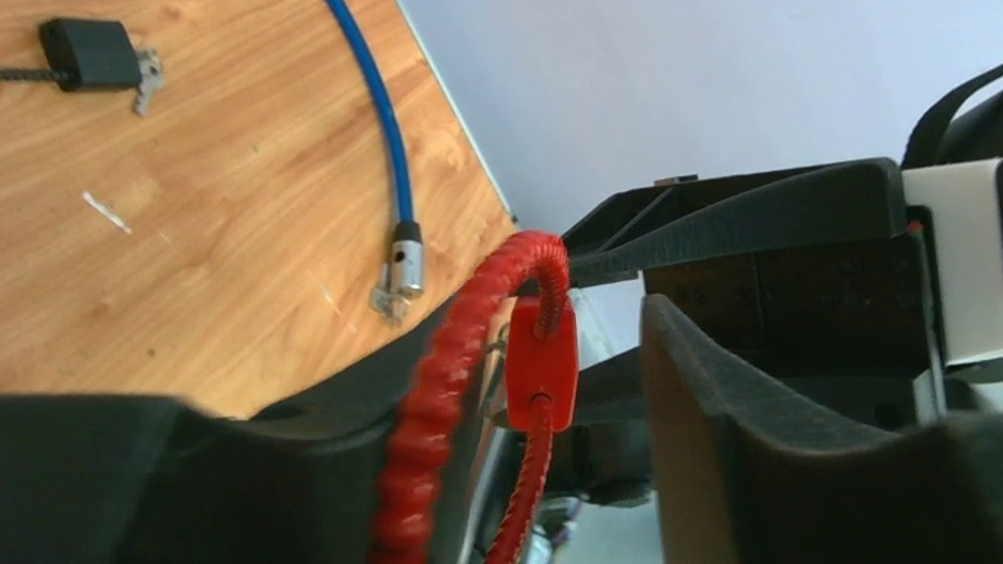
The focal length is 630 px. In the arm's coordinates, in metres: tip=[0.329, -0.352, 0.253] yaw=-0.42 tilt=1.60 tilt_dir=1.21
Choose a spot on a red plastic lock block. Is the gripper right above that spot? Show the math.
Red plastic lock block: pixel (540, 360)
Spot straight below the gripper: (1, 476)
Gap right in the picture ~ 0.011 m
Gap up in the picture ~ -0.007 m, ignoring height (the point only appears above the landing spot because of the viewpoint)
Picture right, in the arm's axes = (cos(yaw), sin(yaw)) = (cos(-0.42), sin(-0.42)) = (0.913, -0.408)
Picture up, in the arm's axes = (-sin(yaw), cos(yaw)) = (0.408, 0.913)
Move = gap right * picture right + gap up * picture up = 0.011 * (0.913, -0.408) + (-0.007) * (0.408, 0.913) = (0.007, -0.011) m
Goal = tip + move = (0.329, -0.352) + (0.007, -0.011) = (0.336, -0.363) m
Length of the move = sqrt(0.007**2 + (-0.011)**2) = 0.013 m
Lined up (within 0.02 m)? 0.013 < 0.02, so yes
